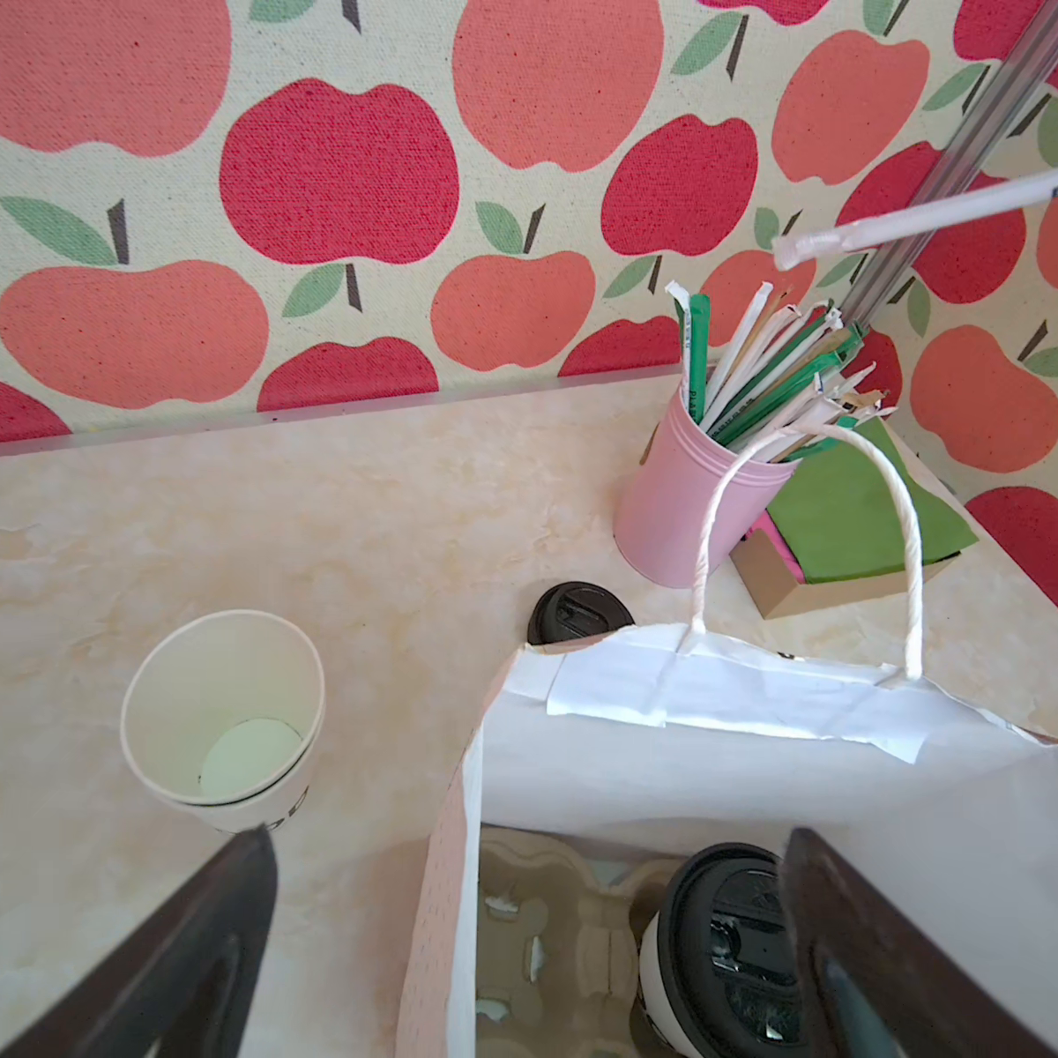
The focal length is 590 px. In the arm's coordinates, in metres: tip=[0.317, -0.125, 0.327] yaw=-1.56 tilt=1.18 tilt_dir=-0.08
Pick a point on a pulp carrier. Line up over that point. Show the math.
Pulp carrier: pixel (544, 933)
Going straight down, the gripper lands at: (485, 900)
Gap right in the picture ≈ 0.074 m
Gap up in the picture ≈ 0.025 m, after correcting for the viewing angle (in raw pixels, the point is below the landing spot)
Picture right, in the arm's axes = (cos(yaw), sin(yaw)) = (cos(-1.56), sin(-1.56)) = (0.011, -1.000)
Picture up, in the arm's axes = (-sin(yaw), cos(yaw)) = (1.000, 0.011)
Move = gap right × picture right + gap up × picture up = 0.074 × (0.011, -1.000) + 0.025 × (1.000, 0.011) = (0.026, -0.074) m
Goal = tip + move = (0.317, -0.125) + (0.026, -0.074) = (0.343, -0.199) m
Distance to move = √(0.026² + (-0.074)²) = 0.078 m
Lined up before moving (within 0.02 m)? 0.078 ≥ 0.02, so no
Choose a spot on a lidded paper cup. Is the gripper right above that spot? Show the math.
Lidded paper cup: pixel (718, 933)
Going straight down, the gripper lands at: (485, 900)
Gap right in the picture ≈ 0.128 m
Gap up in the picture ≈ 0.014 m, after correcting for the viewing angle (in raw pixels, the point is below the landing spot)
Picture right, in the arm's axes = (cos(yaw), sin(yaw)) = (cos(-1.56), sin(-1.56)) = (0.011, -1.000)
Picture up, in the arm's axes = (-sin(yaw), cos(yaw)) = (1.000, 0.011)
Move = gap right × picture right + gap up × picture up = 0.128 × (0.011, -1.000) + 0.014 × (1.000, 0.011) = (0.015, -0.128) m
Goal = tip + move = (0.317, -0.125) + (0.015, -0.128) = (0.332, -0.253) m
Distance to move = √(0.015² + (-0.128)²) = 0.129 m
Lined up (within 0.02 m)? 0.129 ≥ 0.02, so no
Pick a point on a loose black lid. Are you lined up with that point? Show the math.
Loose black lid: pixel (577, 614)
Going straight down, the gripper lands at: (485, 900)
Gap right in the picture ≈ 0.106 m
Gap up in the picture ≈ 0.228 m
Picture right, in the arm's axes = (cos(yaw), sin(yaw)) = (cos(-1.56), sin(-1.56)) = (0.011, -1.000)
Picture up, in the arm's axes = (-sin(yaw), cos(yaw)) = (1.000, 0.011)
Move = gap right × picture right + gap up × picture up = 0.106 × (0.011, -1.000) + 0.228 × (1.000, 0.011) = (0.229, -0.103) m
Goal = tip + move = (0.317, -0.125) + (0.229, -0.103) = (0.546, -0.228) m
Distance to move = √(0.229² + (-0.103)²) = 0.251 m
Lined up (within 0.02 m)? 0.251 ≥ 0.02, so no
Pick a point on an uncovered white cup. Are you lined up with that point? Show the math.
Uncovered white cup: pixel (224, 714)
Going straight down, the gripper lands at: (485, 900)
Gap right in the picture ≈ -0.125 m
Gap up in the picture ≈ 0.123 m
Picture right, in the arm's axes = (cos(yaw), sin(yaw)) = (cos(-1.56), sin(-1.56)) = (0.011, -1.000)
Picture up, in the arm's axes = (-sin(yaw), cos(yaw)) = (1.000, 0.011)
Move = gap right × picture right + gap up × picture up = -0.125 × (0.011, -1.000) + 0.123 × (1.000, 0.011) = (0.122, 0.126) m
Goal = tip + move = (0.317, -0.125) + (0.122, 0.126) = (0.439, 0.001) m
Distance to move = √(0.122² + 0.126²) = 0.175 m
Lined up (within 0.02 m)? 0.175 ≥ 0.02, so no
